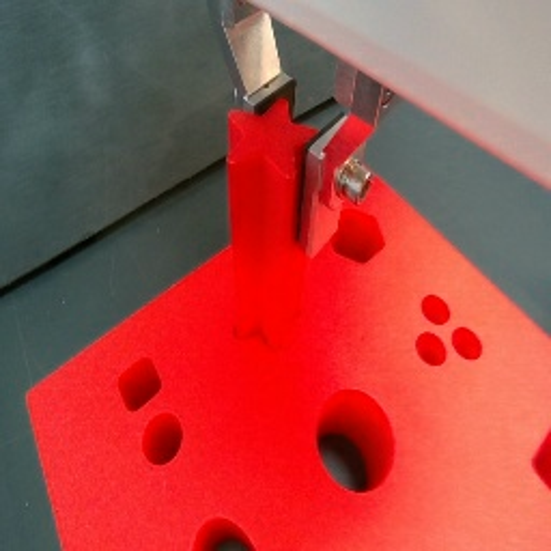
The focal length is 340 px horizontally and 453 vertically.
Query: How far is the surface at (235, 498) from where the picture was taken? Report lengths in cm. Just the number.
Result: 14.1
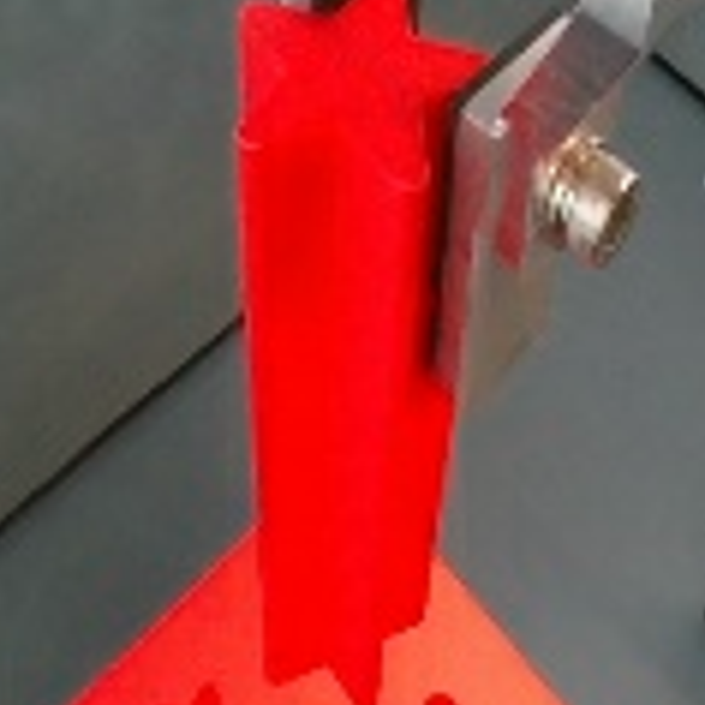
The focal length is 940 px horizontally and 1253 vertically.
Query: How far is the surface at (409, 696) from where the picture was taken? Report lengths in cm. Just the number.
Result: 35.8
